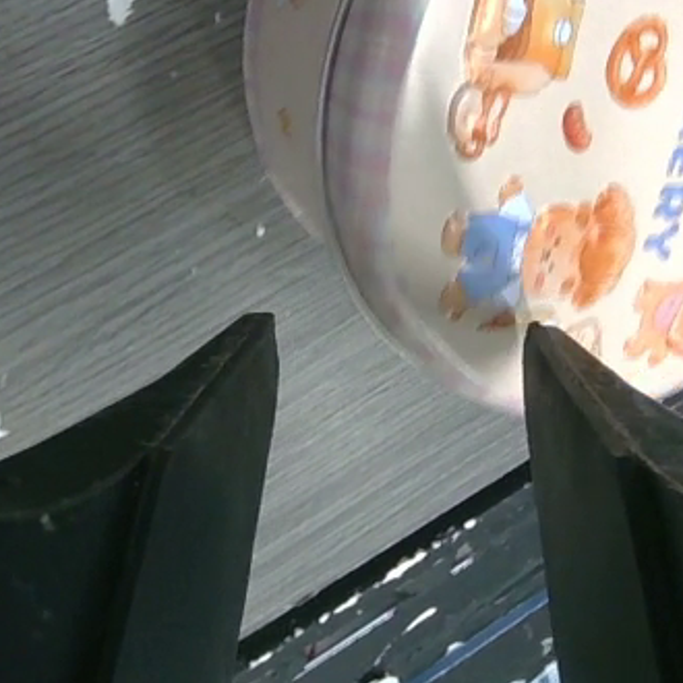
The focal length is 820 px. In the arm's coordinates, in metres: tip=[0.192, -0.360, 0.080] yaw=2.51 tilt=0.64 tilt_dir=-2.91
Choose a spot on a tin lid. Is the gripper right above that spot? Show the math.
Tin lid: pixel (626, 1)
Going straight down, the gripper lands at: (396, 336)
Offset right in the image ≈ 0.039 m
Offset up in the image ≈ 0.059 m
Image right, in the arm's axes = (cos(yaw), sin(yaw)) = (cos(2.51), sin(2.51)) = (-0.807, 0.590)
Image up, in the arm's axes = (-sin(yaw), cos(yaw)) = (-0.590, -0.807)
Move = offset right × image right + offset up × image up = 0.039 × (-0.807, 0.590) + 0.059 × (-0.590, -0.807) = (-0.066, -0.025) m
New position = tip + move = (0.192, -0.360) + (-0.066, -0.025) = (0.126, -0.385) m
Length of the move = √((-0.066)² + (-0.025)²) = 0.071 m
Lined up (within 0.02 m)? 0.071 ≥ 0.02, so no
